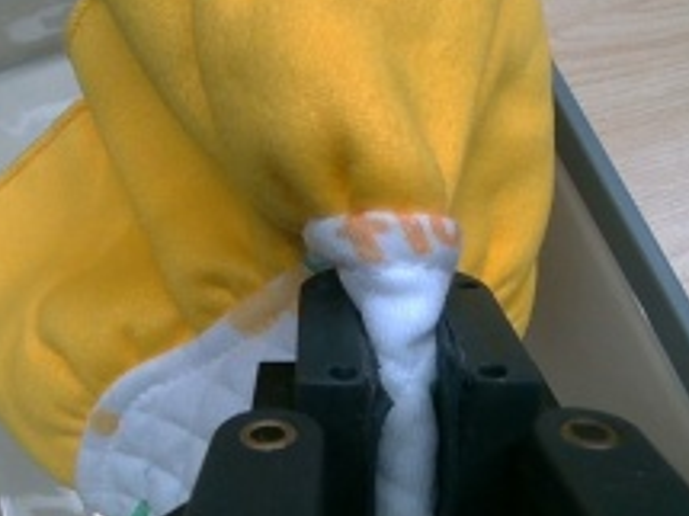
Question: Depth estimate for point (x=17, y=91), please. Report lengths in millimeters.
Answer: 267

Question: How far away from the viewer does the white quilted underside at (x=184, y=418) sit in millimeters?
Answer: 128

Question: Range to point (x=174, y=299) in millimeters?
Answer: 134

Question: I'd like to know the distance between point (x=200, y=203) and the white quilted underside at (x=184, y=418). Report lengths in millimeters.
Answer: 40

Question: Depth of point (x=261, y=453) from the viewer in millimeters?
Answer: 68

